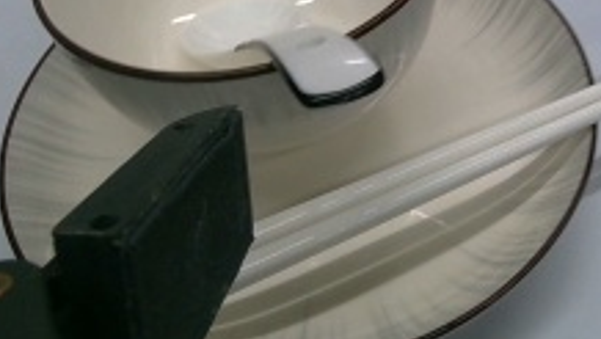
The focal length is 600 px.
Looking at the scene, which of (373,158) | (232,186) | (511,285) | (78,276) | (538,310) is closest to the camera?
(78,276)

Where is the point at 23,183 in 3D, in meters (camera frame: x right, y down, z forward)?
(-0.079, 0.003, 0.194)

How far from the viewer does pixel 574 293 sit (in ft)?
0.555

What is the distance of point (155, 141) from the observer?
3.54 inches

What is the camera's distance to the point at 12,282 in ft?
0.230

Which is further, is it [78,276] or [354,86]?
[354,86]

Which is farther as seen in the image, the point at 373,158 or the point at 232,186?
the point at 373,158

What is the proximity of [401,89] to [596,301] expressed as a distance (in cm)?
9.8

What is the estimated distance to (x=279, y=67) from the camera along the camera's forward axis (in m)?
0.124

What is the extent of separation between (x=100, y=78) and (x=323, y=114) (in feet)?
0.182

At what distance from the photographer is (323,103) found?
0.366 feet

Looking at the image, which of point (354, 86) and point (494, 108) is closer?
point (354, 86)

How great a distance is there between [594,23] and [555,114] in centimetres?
9.0

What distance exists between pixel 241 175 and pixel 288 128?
0.221 ft

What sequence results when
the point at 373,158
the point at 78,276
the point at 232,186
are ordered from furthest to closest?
1. the point at 373,158
2. the point at 232,186
3. the point at 78,276

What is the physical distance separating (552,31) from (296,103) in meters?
0.102

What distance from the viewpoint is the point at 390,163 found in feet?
0.657

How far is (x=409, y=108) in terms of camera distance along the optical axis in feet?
0.695

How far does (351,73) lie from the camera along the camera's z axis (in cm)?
11.5

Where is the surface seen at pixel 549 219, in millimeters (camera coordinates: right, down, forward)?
(67, 14, 155)

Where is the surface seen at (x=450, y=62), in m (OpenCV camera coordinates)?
(0.057, -0.041, 0.219)

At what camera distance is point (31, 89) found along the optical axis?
8.34 inches

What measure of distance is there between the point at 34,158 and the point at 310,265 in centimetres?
9.1
